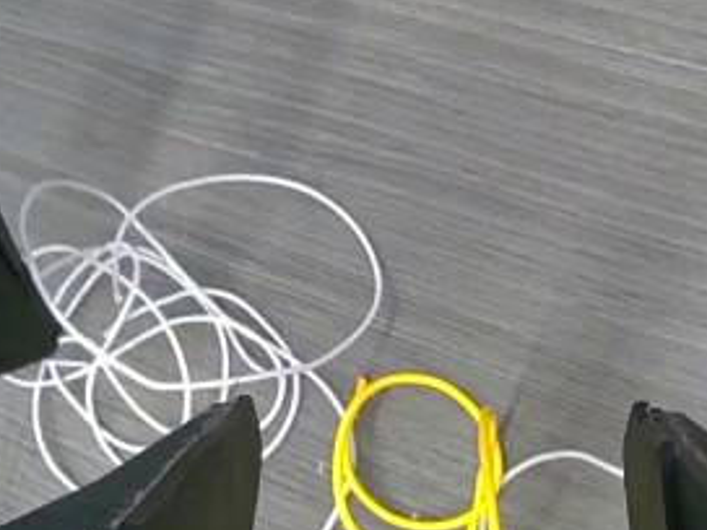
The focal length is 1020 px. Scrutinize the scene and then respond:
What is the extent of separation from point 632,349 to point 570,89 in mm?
84

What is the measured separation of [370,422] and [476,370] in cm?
3.8

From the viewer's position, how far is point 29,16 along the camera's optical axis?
404 mm

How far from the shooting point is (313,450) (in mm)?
323

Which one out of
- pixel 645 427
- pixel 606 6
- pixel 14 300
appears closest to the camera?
pixel 645 427

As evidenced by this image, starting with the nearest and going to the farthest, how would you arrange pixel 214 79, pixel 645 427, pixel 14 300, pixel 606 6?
pixel 645 427 → pixel 14 300 → pixel 606 6 → pixel 214 79

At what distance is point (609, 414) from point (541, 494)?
31mm

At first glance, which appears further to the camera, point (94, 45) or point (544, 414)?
point (94, 45)

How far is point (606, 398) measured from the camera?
0.954 feet

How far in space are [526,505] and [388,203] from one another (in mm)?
105

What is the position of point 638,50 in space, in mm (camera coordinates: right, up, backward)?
(88, 66, -310)

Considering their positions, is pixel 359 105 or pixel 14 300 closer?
pixel 14 300

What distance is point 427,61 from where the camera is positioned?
33.7cm

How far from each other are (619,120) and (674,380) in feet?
0.267

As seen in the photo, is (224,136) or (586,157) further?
(224,136)

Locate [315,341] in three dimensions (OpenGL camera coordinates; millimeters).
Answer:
(-11, -25, -330)

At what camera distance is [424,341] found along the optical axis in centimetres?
31.6

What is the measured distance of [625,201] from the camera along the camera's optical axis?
0.301 m

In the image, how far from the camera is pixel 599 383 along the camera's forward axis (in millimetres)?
293

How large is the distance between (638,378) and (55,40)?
0.820ft

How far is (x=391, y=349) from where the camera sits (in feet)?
1.049

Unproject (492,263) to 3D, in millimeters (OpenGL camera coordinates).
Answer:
(43, 0, -313)

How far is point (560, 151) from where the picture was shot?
12.32 inches
